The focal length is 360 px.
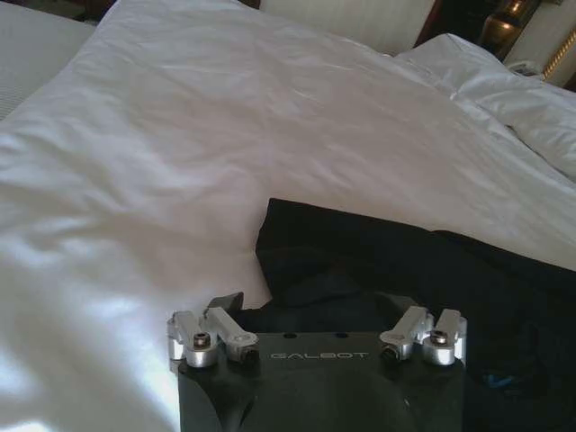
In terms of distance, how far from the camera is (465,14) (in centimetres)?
293.0

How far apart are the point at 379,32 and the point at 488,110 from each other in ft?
8.404

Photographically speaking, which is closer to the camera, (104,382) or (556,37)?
(104,382)

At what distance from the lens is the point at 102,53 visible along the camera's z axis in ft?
1.893

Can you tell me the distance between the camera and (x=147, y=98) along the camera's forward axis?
1.574 feet

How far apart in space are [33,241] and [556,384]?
1.438 feet

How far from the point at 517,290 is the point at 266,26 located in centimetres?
98.3

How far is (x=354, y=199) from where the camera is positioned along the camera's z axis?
17.58 inches

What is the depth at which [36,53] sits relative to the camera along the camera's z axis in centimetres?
87.3

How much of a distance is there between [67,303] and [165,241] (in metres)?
0.088

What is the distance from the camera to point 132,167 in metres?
0.362

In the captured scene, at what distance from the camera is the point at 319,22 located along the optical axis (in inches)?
121.02

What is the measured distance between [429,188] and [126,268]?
17.39 inches

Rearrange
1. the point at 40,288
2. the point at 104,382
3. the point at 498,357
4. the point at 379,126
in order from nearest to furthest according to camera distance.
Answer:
the point at 104,382, the point at 40,288, the point at 498,357, the point at 379,126

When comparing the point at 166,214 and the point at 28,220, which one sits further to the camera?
the point at 166,214

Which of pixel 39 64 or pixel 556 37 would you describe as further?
pixel 556 37

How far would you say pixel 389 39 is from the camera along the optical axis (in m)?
3.272

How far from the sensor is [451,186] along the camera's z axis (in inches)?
22.38

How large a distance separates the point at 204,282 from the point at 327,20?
3.362 m

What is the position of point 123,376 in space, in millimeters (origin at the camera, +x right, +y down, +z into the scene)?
(-95, 91, 203)

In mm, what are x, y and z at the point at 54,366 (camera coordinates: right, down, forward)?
(-129, 81, 194)

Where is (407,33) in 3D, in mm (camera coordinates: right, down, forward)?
(1096, -1722, 3268)

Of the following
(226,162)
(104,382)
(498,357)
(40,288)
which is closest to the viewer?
(104,382)
